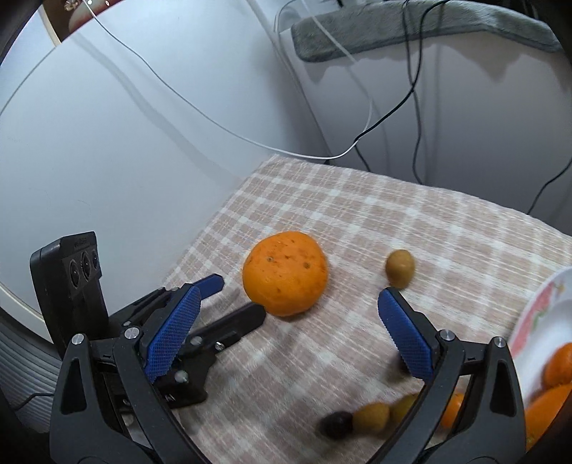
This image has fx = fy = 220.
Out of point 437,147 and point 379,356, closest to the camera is point 379,356.
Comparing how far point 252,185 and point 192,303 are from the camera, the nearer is point 192,303.
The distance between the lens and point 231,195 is 0.351 meters.
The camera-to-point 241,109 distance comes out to 0.322 meters.
